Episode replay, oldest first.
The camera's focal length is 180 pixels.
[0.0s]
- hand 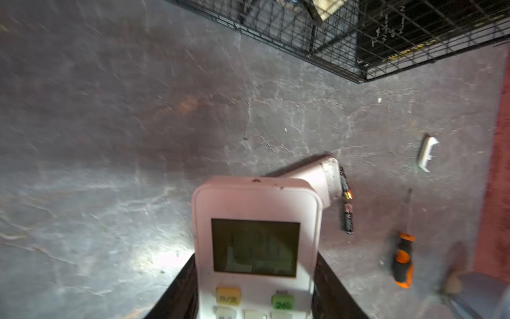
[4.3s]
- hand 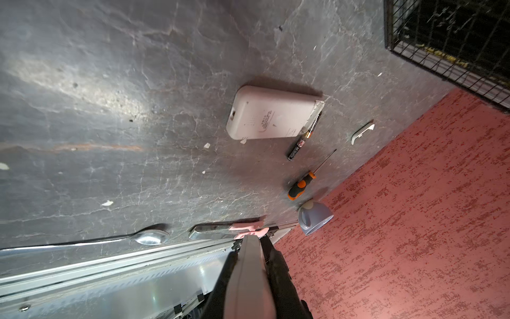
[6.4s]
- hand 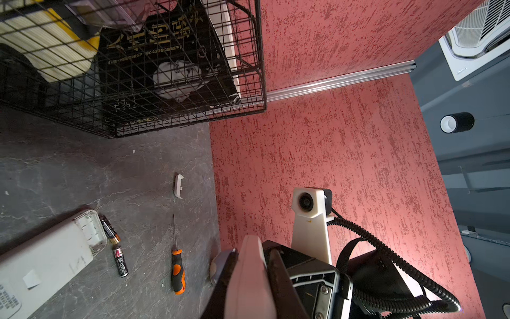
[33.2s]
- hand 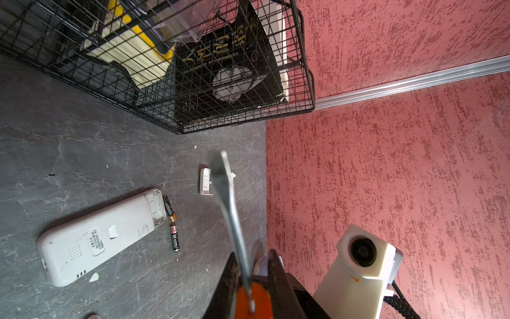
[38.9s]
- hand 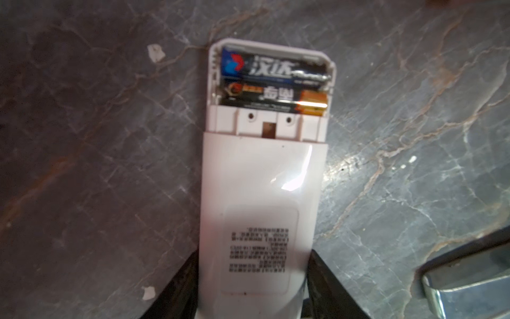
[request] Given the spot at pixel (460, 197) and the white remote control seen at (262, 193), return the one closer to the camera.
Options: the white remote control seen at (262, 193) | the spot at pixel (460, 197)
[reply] the white remote control seen at (262, 193)
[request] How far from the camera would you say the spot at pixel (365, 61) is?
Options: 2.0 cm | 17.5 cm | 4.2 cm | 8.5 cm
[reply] 8.5 cm
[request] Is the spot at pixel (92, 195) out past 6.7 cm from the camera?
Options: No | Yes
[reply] Yes
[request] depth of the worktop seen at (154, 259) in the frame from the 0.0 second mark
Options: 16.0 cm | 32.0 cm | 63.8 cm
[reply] 16.0 cm
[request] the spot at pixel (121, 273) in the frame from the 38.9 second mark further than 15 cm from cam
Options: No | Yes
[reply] No
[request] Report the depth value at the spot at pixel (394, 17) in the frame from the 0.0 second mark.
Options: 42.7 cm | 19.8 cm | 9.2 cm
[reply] 19.8 cm
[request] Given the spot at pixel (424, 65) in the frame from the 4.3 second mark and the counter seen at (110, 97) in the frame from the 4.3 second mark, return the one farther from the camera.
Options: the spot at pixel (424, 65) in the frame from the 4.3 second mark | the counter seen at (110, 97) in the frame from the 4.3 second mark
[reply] the spot at pixel (424, 65) in the frame from the 4.3 second mark
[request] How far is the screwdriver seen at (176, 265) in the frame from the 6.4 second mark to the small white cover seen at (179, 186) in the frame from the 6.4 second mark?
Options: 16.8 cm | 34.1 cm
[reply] 16.8 cm
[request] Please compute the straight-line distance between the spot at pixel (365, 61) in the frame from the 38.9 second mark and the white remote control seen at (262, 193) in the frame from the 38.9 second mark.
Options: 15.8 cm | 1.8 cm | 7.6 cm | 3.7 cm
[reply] 7.6 cm
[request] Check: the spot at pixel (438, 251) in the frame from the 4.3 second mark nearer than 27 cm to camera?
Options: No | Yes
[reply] No
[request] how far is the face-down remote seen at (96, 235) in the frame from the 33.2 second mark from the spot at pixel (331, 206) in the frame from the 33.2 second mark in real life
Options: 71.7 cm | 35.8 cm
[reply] 71.7 cm
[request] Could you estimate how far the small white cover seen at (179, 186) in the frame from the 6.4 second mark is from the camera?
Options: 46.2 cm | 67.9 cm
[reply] 46.2 cm
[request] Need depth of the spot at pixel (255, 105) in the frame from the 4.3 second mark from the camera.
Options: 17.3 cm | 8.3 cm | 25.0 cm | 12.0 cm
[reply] 17.3 cm
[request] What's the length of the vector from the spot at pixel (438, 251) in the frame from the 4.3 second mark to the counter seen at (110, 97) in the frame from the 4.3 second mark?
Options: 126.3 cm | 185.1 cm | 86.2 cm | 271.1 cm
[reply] 86.2 cm
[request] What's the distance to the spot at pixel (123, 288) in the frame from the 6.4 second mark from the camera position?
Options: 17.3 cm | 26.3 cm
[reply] 26.3 cm
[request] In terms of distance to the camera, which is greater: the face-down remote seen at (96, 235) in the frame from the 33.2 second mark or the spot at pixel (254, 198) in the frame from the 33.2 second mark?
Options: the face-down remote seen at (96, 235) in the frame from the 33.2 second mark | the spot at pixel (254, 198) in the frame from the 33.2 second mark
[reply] the spot at pixel (254, 198) in the frame from the 33.2 second mark
